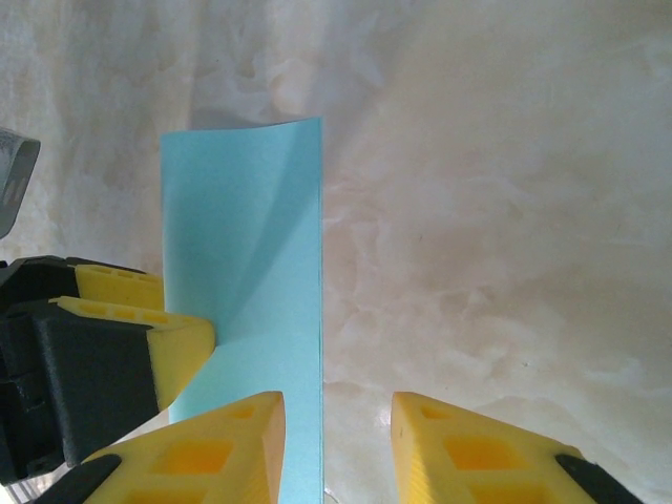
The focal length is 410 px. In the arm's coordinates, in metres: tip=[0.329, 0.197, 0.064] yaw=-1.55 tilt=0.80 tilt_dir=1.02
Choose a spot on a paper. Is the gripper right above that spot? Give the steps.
Paper: pixel (242, 188)
Where the gripper would land: (446, 358)
Gap right in the image ≈ -0.100 m
Gap up in the image ≈ 0.062 m
Image right, in the arm's axes = (cos(yaw), sin(yaw)) = (cos(-1.55), sin(-1.55)) = (0.021, -1.000)
Image up, in the arm's axes = (-sin(yaw), cos(yaw)) = (1.000, 0.021)
Move = gap right · image right + gap up · image up = -0.100 · (0.021, -1.000) + 0.062 · (1.000, 0.021) = (0.060, 0.101) m
Target = tip + move = (0.329, 0.197) + (0.060, 0.101) = (0.389, 0.298) m
Length of the move = √(0.060² + 0.101²) = 0.117 m
Lined up (within 0.02 m)? 0.117 ≥ 0.02, so no
